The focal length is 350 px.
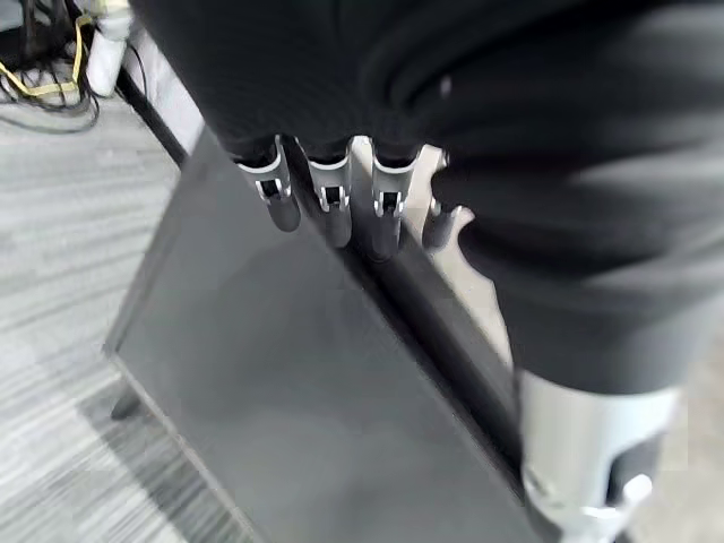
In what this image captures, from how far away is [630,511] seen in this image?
9.9 cm

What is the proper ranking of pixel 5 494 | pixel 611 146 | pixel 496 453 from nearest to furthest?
pixel 611 146 < pixel 496 453 < pixel 5 494

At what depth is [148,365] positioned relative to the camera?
0.405m

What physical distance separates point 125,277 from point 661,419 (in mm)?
803

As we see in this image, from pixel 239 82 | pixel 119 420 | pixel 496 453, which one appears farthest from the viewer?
pixel 119 420

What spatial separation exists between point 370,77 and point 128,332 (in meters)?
0.434

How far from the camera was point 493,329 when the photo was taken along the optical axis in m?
0.250

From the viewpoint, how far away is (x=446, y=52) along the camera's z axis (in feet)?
0.176

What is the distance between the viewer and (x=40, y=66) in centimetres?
72.4

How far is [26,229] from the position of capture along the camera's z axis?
60.4 cm

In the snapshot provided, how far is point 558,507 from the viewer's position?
10.6cm

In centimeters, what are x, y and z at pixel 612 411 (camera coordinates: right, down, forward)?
(5.5, 2.7, 8.1)

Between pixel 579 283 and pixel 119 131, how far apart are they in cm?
102.8

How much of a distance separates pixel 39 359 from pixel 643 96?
2.394 ft

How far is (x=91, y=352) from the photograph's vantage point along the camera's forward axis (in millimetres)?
584

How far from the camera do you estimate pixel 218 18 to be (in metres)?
0.058

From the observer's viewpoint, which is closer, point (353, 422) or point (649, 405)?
point (649, 405)

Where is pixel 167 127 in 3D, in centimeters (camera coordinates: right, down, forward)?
(-48.9, -40.5, 86.5)

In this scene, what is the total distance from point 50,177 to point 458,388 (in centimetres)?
84.2

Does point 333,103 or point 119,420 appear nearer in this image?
point 333,103

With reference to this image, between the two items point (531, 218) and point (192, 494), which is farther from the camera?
point (192, 494)

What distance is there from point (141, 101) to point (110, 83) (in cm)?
6.9

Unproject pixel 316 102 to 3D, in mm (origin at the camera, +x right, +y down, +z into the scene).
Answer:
(-11, -39, 73)
